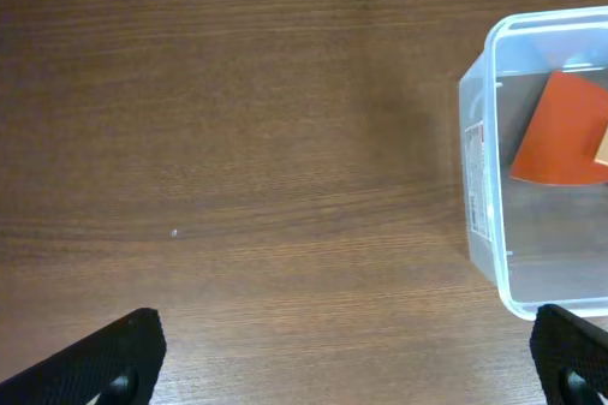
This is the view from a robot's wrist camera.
Work out how far left or right the container seen at (567, 252) is from the claw. In cm, please.
Answer: Right: 18.6 centimeters.
What forward distance along the tool axis separates the fingertips from the container seen at (567, 252) (cm)?
Answer: Roughly 20.4 centimeters.
